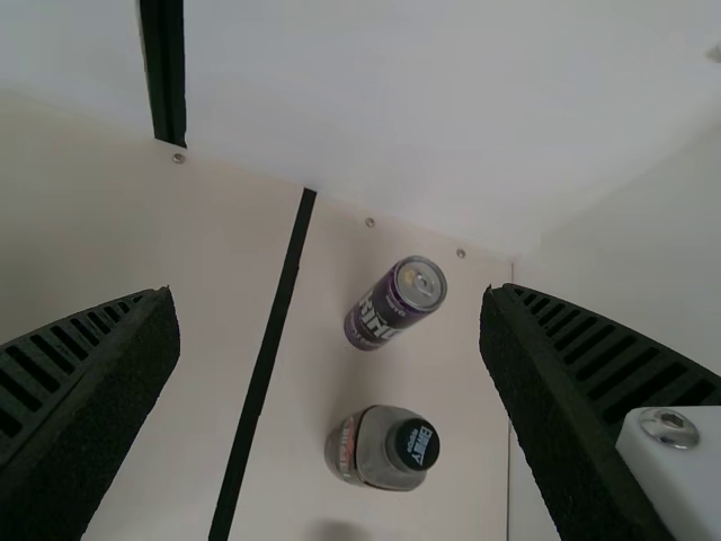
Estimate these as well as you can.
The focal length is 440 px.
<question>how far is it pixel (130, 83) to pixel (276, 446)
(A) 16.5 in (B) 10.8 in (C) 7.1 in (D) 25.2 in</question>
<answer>(A) 16.5 in</answer>
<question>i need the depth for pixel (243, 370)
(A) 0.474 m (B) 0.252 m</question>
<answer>(A) 0.474 m</answer>
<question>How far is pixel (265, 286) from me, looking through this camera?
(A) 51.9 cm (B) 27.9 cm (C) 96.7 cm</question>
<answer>(A) 51.9 cm</answer>
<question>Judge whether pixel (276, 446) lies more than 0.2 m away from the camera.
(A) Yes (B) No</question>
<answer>(A) Yes</answer>
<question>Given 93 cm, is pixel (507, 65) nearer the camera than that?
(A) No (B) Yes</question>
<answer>(B) Yes</answer>
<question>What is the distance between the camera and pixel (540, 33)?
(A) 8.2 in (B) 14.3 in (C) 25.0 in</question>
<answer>(B) 14.3 in</answer>
